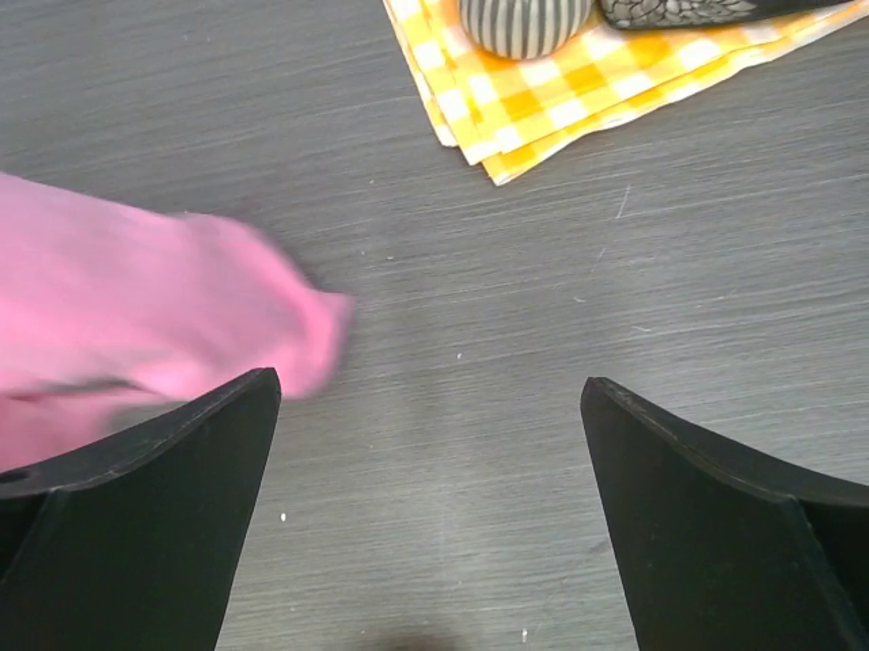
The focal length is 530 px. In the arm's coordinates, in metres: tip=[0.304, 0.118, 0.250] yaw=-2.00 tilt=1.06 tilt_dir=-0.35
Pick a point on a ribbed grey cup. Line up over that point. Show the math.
Ribbed grey cup: pixel (511, 27)
Going straight down, the gripper lands at: (477, 410)
Offset right in the picture ≈ 0.029 m
Offset up in the picture ≈ 0.262 m
Picture right, in the arm's axes = (cos(yaw), sin(yaw)) = (cos(-2.00), sin(-2.00)) = (-0.416, -0.909)
Picture up, in the arm's axes = (-sin(yaw), cos(yaw)) = (0.909, -0.416)
Move = offset right · picture right + offset up · picture up = 0.029 · (-0.416, -0.909) + 0.262 · (0.909, -0.416) = (0.226, -0.135) m
New position = tip + move = (0.304, 0.118) + (0.226, -0.135) = (0.530, -0.017) m
Length of the move = √(0.226² + (-0.135)²) = 0.263 m
Lined up to begin with (within 0.02 m)? 0.263 ≥ 0.02, so no
